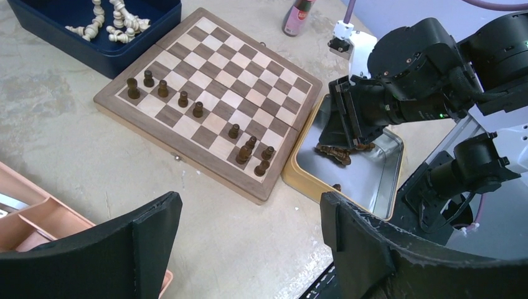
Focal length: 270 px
> What distance along the pointing axis separates the jaws from the board at pixel (255, 91)? Round it.
32 cm
> From the jaws, how far left or right is the dark blue box at pixel (111, 55)? Round it.
left 22 cm
> Measured only along the gripper's pointing direction, how far away from the fingertips is the dark brown pawn at pixel (263, 166)? Round it.
16 cm
> What advance is still needed to bring the fingertips level with the dark blue box at pixel (111, 55)? Round it.
28 cm
